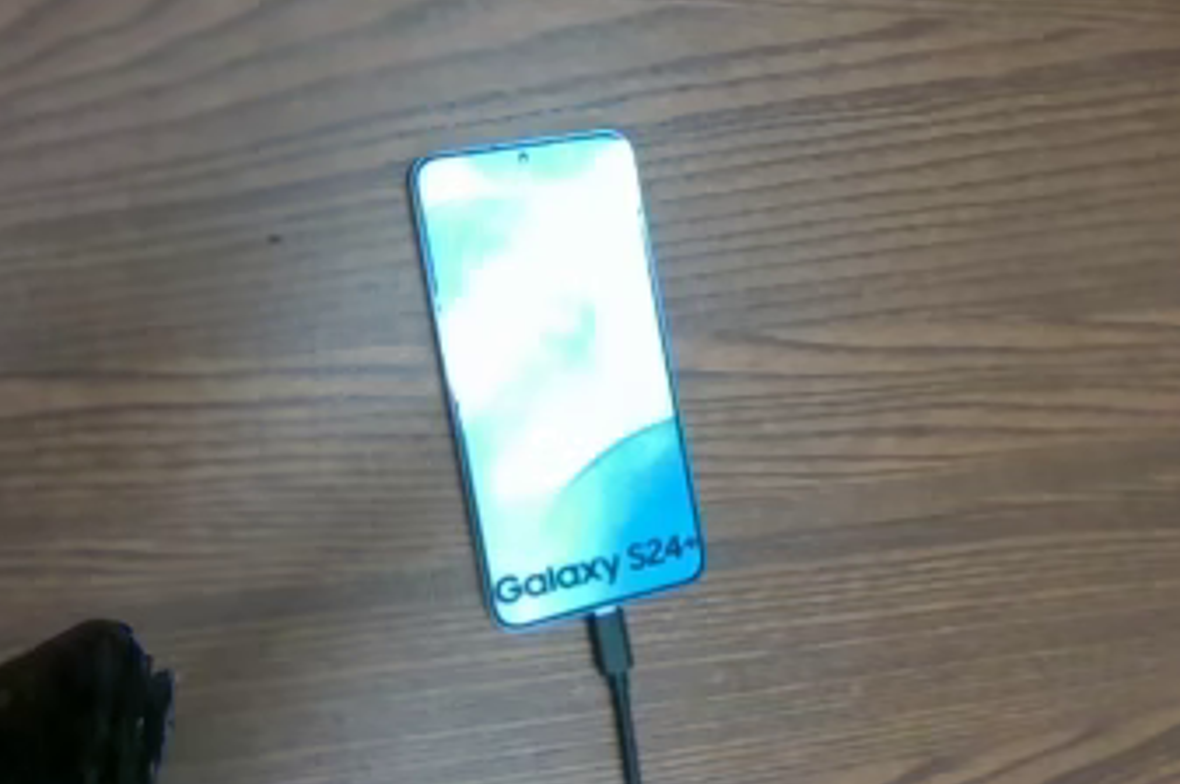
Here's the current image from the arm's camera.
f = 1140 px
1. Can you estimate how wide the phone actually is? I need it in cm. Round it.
7 cm
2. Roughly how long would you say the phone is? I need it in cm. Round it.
16 cm
